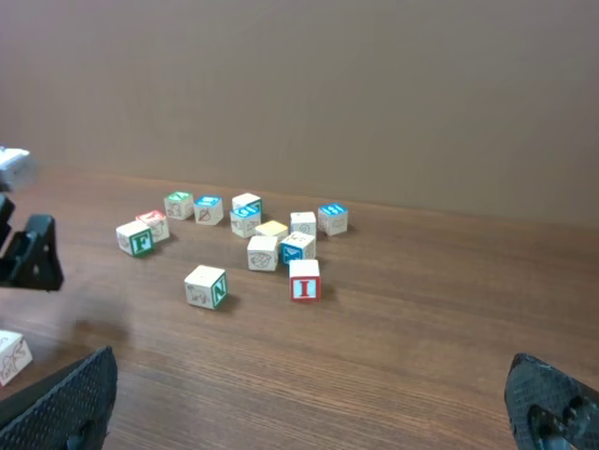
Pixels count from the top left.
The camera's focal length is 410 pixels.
(1) Tell which is farther away: the surface at (358, 90) or the red-faced cube at (305, 281).
A) the red-faced cube at (305, 281)
B) the surface at (358, 90)
Solution: B
(2) From this vantage point, how far off is the surface at (232, 131)?
A) 25.9 inches
B) 55.3 inches
Solution: A
(3) the surface at (467, 419) further than 5 inches from cam
A) Yes
B) No
Solution: A
(4) Can you tell if the surface at (5, 336) is closer to the camera than the surface at (210, 144)?
A) No
B) Yes
Solution: B
